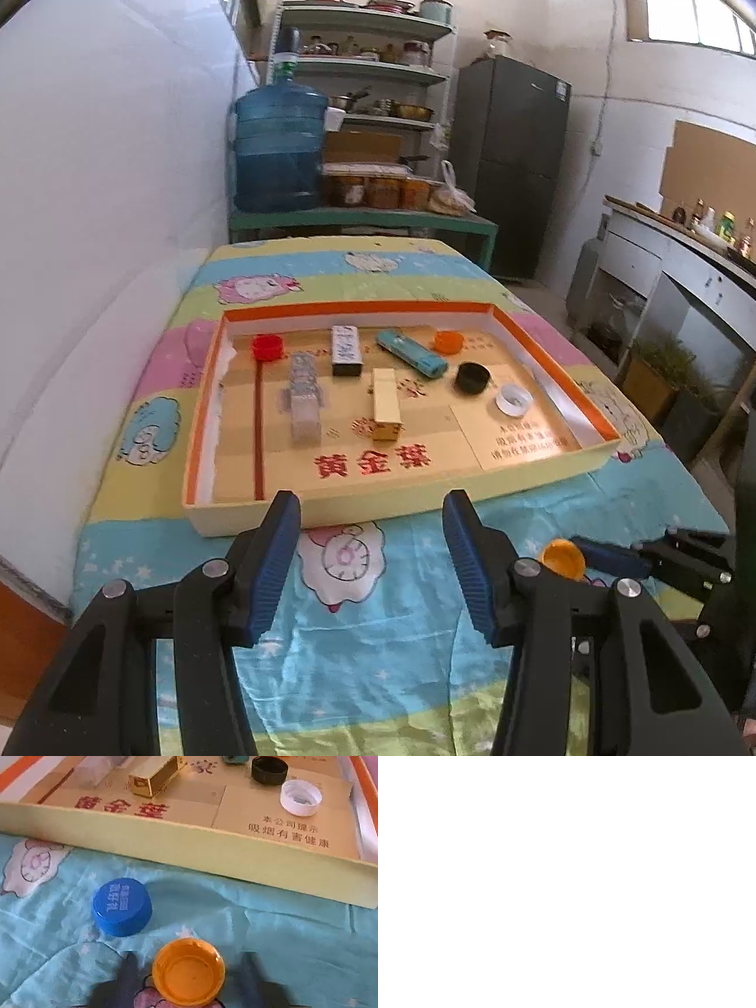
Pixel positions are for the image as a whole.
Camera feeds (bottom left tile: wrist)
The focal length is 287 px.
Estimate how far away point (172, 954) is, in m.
0.121
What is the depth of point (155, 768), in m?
0.202
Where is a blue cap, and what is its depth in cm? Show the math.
Pixel: (121, 907)
Opposite edges: (116, 878), (127, 936)
Apparent size = √((127 - 116)² + (936 - 878)²) = 59 px
Actual size ≈ 3.0 cm
Depth = focal length × actual size / apparent size = 287 × 3.0 / 59 = 14.6 cm
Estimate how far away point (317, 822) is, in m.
0.188
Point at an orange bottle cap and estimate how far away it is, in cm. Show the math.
Pixel: (187, 972)
Opposite edges: (151, 972), (226, 972)
Apparent size = 226 - 151 = 75 px
Actual size ≈ 3.1 cm
Depth = focal length × actual size / apparent size = 287 × 3.1 / 75 = 11.9 cm
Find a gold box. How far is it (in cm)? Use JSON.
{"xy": [157, 774], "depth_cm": 20.2}
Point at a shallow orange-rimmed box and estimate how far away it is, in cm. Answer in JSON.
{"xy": [197, 850], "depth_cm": 14.9}
